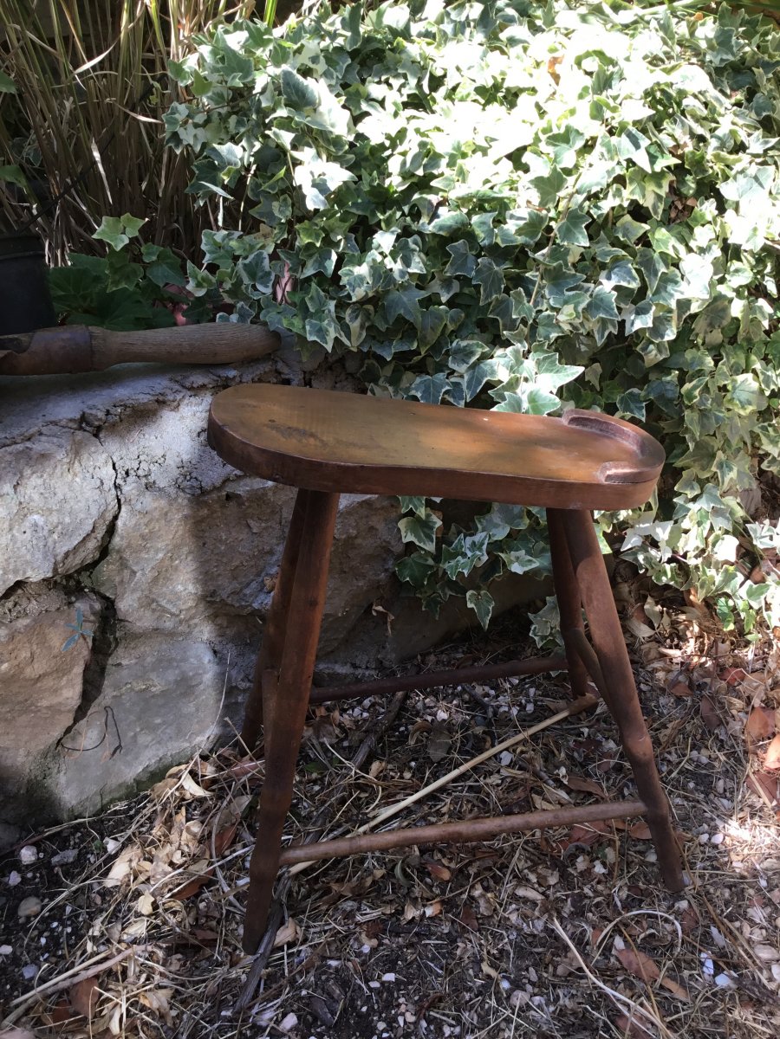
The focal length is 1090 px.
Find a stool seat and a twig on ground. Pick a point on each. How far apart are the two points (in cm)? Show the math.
Stool seat: at (432, 450), depth ≈ 86.0 cm
Twig on ground: at (477, 760), depth ≈ 117.2 cm
Offset across the image ≈ 31.9 cm
Depth offset = 117.2 − 86.0 = 31.2 cm
Distance = √(offset across the image² + depth offset²) = √(31.9² + 31.2²) = 44.6 cm
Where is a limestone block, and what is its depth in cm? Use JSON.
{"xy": [236, 557], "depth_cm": 115.0}
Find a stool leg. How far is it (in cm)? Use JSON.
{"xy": [289, 706], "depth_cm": 88.8}
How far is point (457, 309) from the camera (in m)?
1.13
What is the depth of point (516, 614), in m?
1.38
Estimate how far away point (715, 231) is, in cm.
114.8
